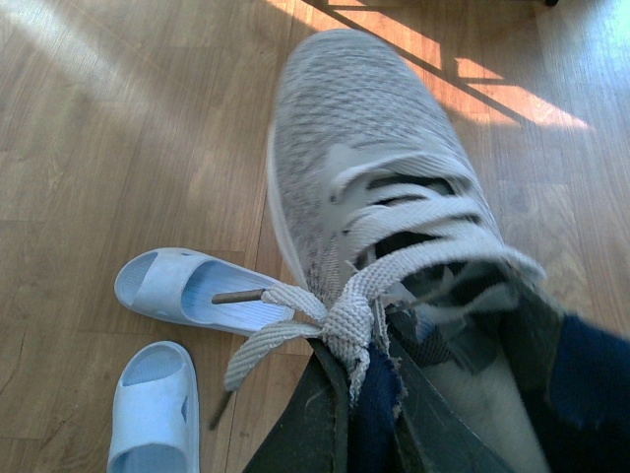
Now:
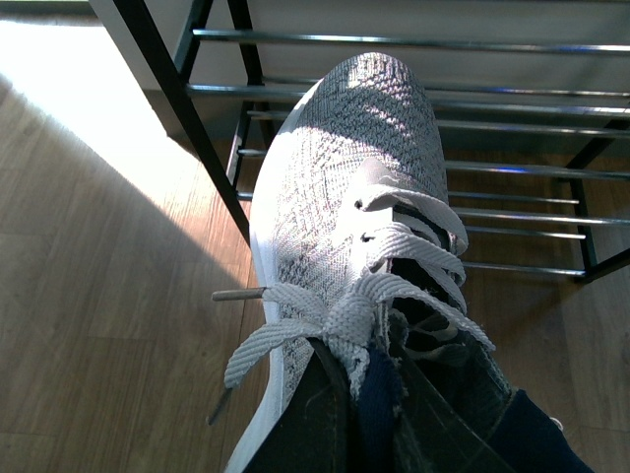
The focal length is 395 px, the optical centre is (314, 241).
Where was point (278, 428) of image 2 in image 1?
on the gripper
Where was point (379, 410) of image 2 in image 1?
on the gripper
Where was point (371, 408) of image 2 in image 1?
on the gripper
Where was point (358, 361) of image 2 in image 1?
on the gripper
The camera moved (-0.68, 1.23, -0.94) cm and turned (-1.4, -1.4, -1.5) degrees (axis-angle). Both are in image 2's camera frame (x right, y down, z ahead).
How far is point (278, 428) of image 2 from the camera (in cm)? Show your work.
Match in image 1: it moves with the camera, so can't triangulate
Depth by eye: about 6.1 cm
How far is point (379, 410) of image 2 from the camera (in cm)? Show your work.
Match in image 1: it moves with the camera, so can't triangulate
Depth by eye: about 6.6 cm
